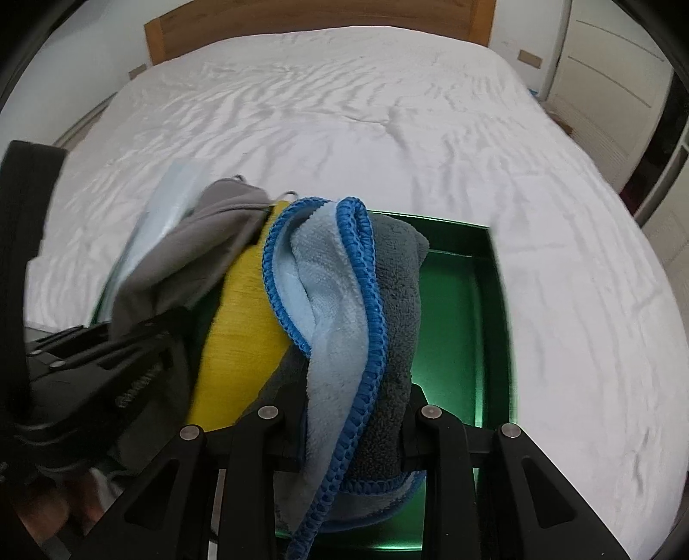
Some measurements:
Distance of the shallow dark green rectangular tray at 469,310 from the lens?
15.1 centimetres

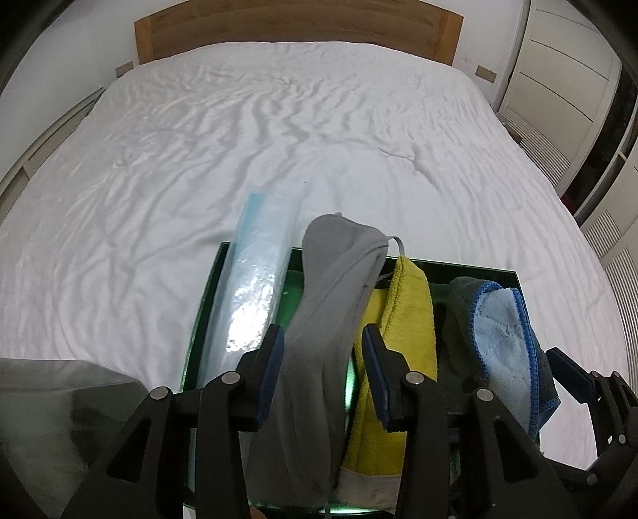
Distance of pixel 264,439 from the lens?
11.1 centimetres

